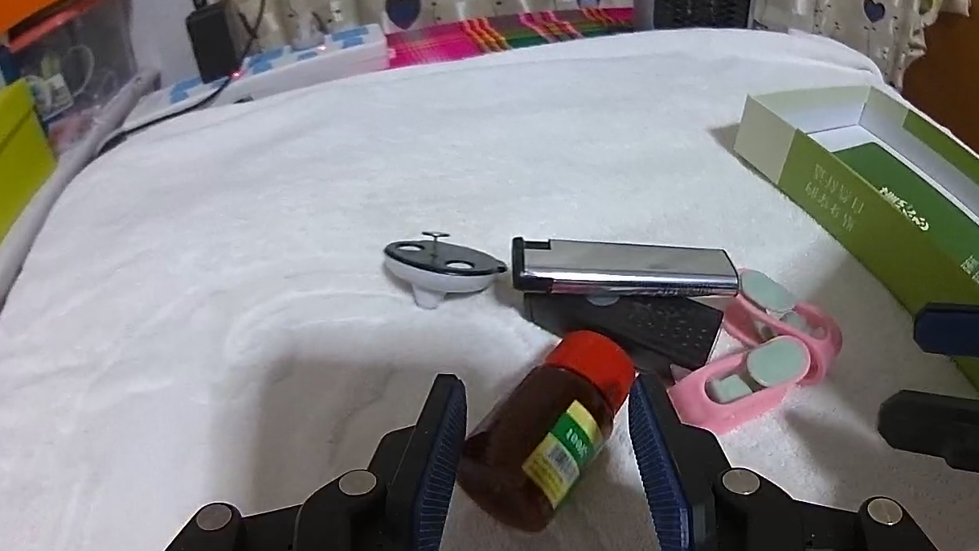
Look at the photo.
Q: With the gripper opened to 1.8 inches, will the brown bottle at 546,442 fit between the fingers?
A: Yes
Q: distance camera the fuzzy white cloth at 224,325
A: 0.170 metres
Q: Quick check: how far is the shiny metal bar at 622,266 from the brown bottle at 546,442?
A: 0.067 metres
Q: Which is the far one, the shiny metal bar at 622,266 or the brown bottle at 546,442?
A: The shiny metal bar
